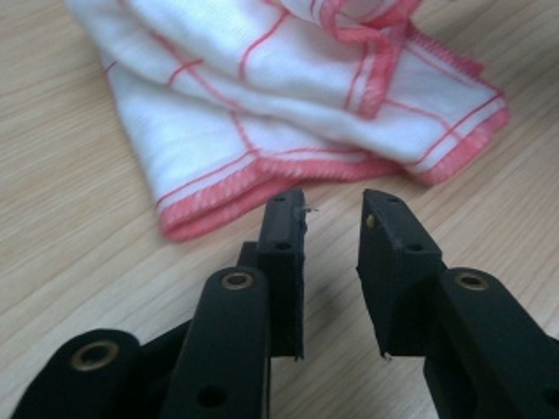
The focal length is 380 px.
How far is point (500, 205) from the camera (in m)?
0.14
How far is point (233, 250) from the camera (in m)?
0.13
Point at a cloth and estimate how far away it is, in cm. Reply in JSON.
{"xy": [276, 93], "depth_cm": 13.3}
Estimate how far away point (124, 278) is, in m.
0.12
